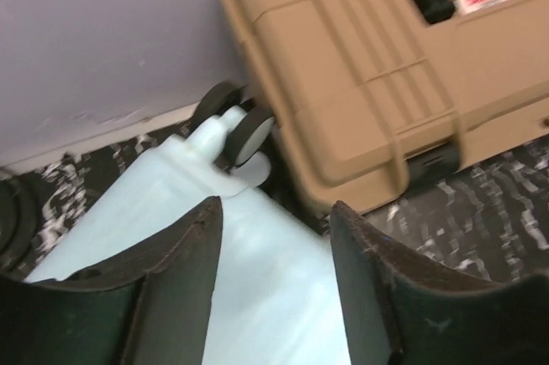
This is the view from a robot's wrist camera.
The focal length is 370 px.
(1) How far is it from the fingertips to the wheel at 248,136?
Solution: 12.8 centimetres
